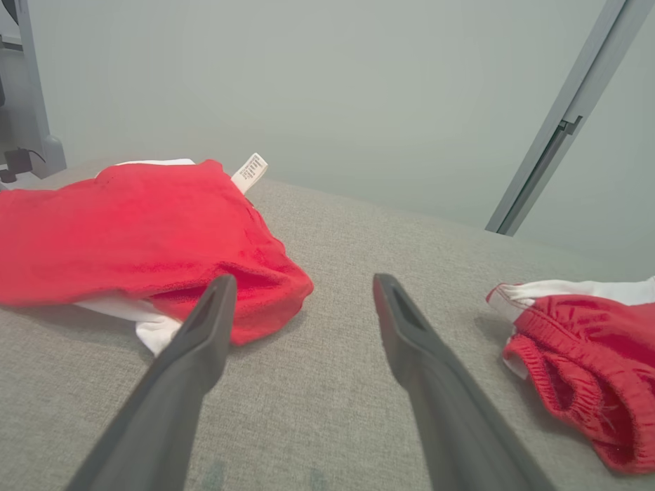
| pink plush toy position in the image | not in the image |
| the spot at <521, 88>/the spot at <298, 301> farther from lens | the spot at <521, 88> |
| nearer of the spot at <623, 112> and the spot at <583, 474> | the spot at <583, 474> |
